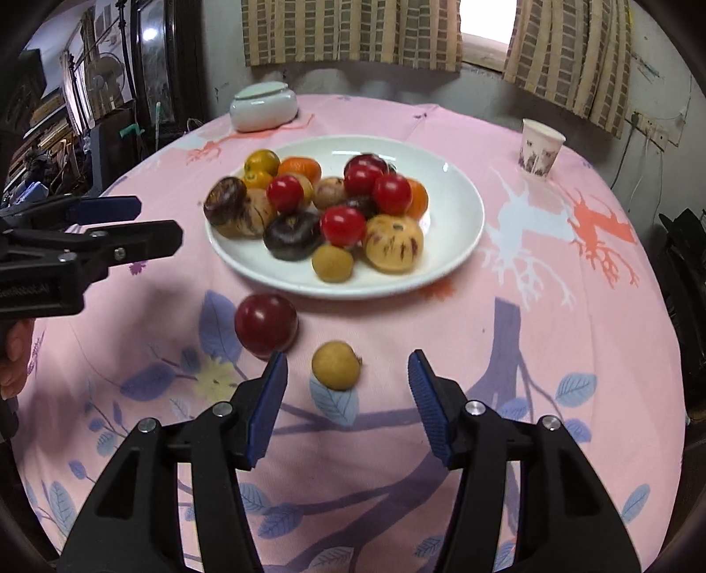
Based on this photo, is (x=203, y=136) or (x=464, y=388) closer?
(x=464, y=388)

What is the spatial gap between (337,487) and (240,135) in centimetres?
54.7

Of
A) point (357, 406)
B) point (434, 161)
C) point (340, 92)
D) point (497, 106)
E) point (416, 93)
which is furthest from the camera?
point (340, 92)

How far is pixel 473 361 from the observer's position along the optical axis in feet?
0.531

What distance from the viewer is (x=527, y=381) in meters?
0.148

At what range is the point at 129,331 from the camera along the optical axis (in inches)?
6.88

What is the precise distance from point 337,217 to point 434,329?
100mm

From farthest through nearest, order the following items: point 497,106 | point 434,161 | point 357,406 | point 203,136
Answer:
point 497,106, point 203,136, point 434,161, point 357,406

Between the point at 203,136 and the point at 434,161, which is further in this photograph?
the point at 203,136

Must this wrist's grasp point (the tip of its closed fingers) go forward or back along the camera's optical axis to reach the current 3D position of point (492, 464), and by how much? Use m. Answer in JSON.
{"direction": "back", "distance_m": 0.078}

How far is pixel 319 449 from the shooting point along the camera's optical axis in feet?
0.431

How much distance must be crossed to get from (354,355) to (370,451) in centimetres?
5.7

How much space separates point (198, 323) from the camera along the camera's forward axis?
7.18 inches

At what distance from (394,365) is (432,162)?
233mm

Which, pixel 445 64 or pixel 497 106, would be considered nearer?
pixel 445 64

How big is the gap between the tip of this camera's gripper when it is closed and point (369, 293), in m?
0.043

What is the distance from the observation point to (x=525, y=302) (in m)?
0.187

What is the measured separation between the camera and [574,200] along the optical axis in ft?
0.925

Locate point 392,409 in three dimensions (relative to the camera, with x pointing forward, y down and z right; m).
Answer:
(0.146, 0.071, 0.025)

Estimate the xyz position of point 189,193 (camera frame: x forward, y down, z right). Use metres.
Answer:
(0.299, -0.125, -0.212)

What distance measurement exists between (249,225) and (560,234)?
1.054 feet

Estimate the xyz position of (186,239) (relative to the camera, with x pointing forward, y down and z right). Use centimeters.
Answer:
(24.4, -5.1, -17.1)

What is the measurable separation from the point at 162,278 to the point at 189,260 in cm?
3.2

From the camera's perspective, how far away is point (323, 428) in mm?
139

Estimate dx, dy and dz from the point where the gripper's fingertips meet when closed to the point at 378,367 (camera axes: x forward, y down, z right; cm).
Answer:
(3.4, 1.3, 1.7)

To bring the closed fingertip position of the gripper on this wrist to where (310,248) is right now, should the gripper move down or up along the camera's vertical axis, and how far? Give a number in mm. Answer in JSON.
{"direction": "up", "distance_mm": 66}

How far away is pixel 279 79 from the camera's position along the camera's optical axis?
0.959 m
